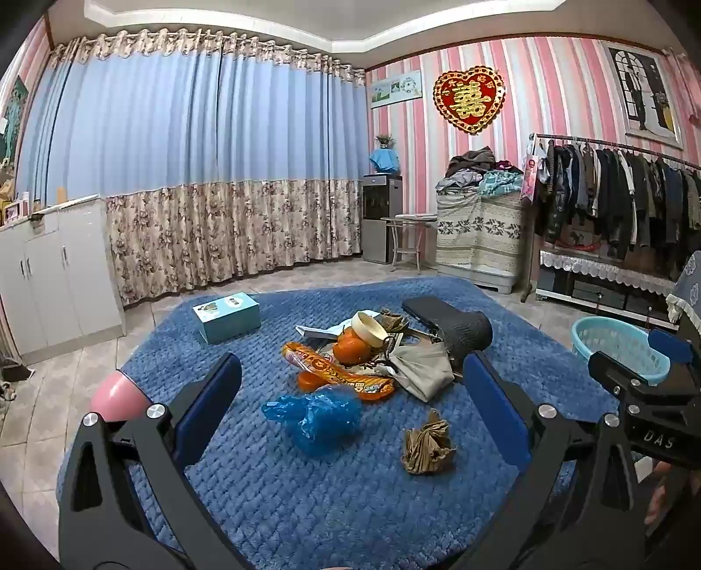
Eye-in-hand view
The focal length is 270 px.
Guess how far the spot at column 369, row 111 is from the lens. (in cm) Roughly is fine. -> Approximately 307 cm.
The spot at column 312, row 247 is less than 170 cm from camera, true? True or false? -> False.
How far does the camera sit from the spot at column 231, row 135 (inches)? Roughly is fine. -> Approximately 82 in.
